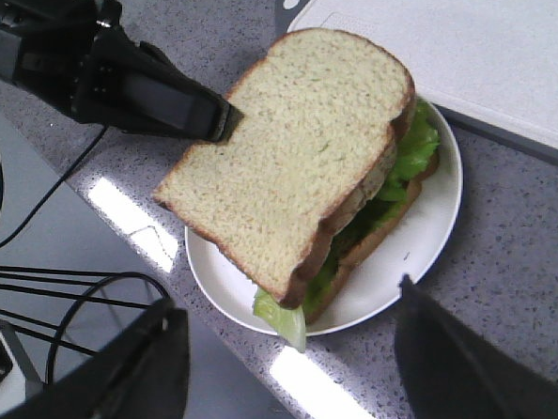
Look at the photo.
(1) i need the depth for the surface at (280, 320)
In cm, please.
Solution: About 22.8 centimeters.
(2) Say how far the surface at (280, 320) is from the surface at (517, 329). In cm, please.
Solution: About 11.5 centimeters.
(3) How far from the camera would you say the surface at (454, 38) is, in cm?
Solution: About 32.0 centimeters.
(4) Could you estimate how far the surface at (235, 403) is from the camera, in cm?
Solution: About 112.2 centimeters.
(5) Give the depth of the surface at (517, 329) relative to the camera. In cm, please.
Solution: About 22.8 centimeters.
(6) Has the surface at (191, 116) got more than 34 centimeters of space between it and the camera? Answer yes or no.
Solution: No.
